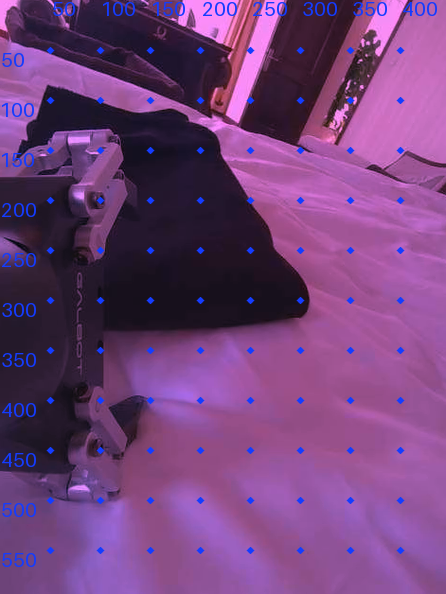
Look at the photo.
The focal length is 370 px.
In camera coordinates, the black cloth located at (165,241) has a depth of 252 mm.
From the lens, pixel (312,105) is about 4737 mm away.
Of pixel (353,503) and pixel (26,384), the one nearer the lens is pixel (26,384).
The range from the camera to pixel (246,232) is 288 mm.
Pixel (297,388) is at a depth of 223 mm.
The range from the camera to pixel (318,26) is 4208 mm.
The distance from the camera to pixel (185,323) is 230 mm.
